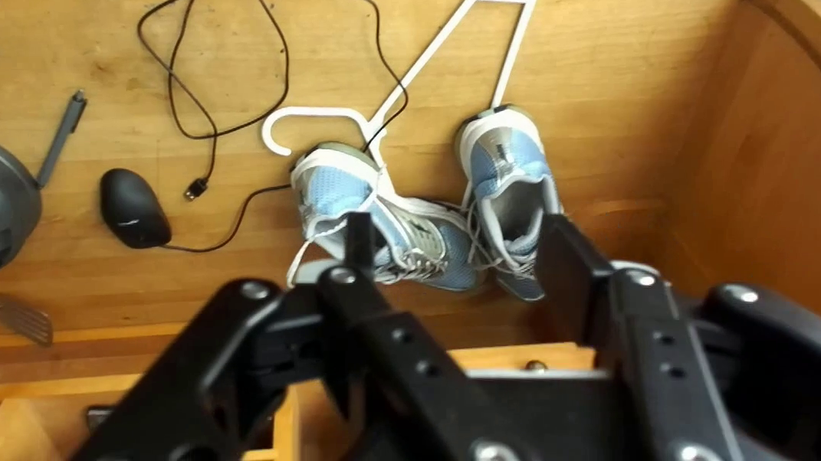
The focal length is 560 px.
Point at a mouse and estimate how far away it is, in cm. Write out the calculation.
Position in the image: (133, 208)
Opposite edges: (112, 169), (148, 248)
Span in the image = sqrt((148 - 112)^2 + (248 - 169)^2) = 87 px
Real span ≈ 10.0 cm
Depth = focal length * real span / span in the image = 560 * 10.0 / 87 = 64.4 cm
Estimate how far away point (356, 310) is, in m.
0.110
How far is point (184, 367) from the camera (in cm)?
9.4
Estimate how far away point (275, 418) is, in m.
0.551
